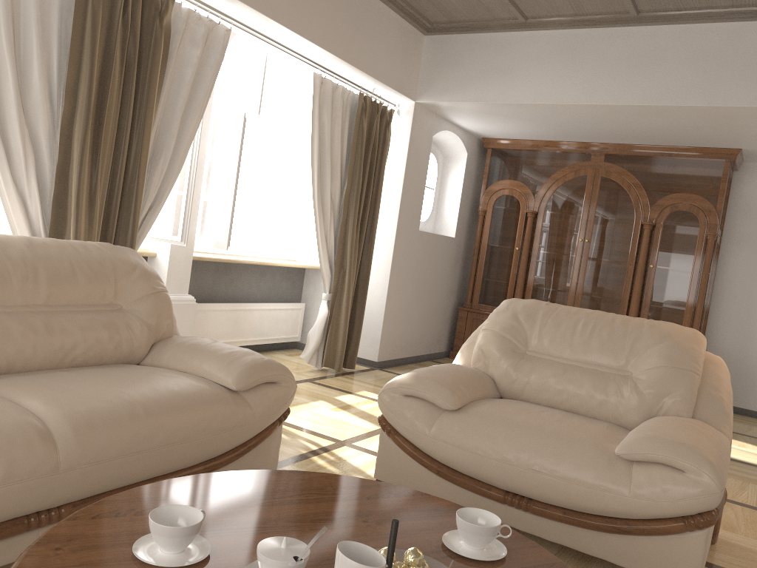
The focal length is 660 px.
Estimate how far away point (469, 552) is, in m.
1.51
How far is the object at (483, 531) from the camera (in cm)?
150.7
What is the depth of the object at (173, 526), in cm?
130.1
